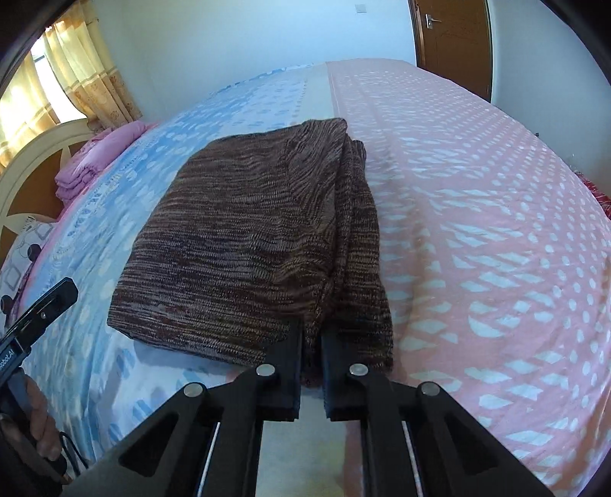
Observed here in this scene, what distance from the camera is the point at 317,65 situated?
2.734 feet

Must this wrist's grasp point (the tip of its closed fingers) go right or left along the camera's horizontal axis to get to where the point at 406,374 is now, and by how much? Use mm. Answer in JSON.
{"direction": "right", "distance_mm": 50}

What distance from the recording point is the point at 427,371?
4.13 inches

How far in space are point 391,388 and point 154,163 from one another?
2.033 feet

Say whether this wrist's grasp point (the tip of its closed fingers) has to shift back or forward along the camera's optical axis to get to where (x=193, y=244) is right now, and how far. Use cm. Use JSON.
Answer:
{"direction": "forward", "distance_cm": 2.3}

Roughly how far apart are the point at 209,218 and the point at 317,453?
0.170 metres

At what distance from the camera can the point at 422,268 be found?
0.142 m

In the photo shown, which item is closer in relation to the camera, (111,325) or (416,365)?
(416,365)

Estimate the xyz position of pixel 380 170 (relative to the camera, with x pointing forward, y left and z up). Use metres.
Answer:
(0.215, -0.072, 0.093)

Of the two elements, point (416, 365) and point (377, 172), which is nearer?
point (416, 365)

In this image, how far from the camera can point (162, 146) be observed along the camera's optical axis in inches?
20.57

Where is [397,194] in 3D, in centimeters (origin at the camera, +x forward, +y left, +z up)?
(18.9, -7.8, 6.1)

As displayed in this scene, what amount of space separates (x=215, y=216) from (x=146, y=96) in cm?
248.7

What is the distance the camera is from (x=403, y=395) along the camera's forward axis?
0.220ft

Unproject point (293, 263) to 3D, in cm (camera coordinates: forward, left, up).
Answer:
(13.2, 0.9, 0.0)

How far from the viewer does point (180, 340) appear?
0.127 m

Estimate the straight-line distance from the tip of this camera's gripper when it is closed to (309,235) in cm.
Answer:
5.4

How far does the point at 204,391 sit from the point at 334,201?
135 mm

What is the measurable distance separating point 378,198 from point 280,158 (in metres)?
0.096

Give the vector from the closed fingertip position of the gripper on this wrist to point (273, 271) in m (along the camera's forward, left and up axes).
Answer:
(0.005, 0.021, 0.032)

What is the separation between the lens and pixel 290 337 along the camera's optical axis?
98 mm

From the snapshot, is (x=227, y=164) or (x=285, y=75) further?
(x=285, y=75)

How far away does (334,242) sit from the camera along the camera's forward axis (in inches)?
5.45

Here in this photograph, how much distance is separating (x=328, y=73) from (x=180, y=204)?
30.47 inches

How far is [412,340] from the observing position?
0.117 metres

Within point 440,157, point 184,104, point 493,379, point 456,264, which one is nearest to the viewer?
point 493,379

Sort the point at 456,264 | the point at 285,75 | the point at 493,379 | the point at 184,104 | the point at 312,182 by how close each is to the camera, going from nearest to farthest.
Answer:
1. the point at 493,379
2. the point at 456,264
3. the point at 312,182
4. the point at 285,75
5. the point at 184,104
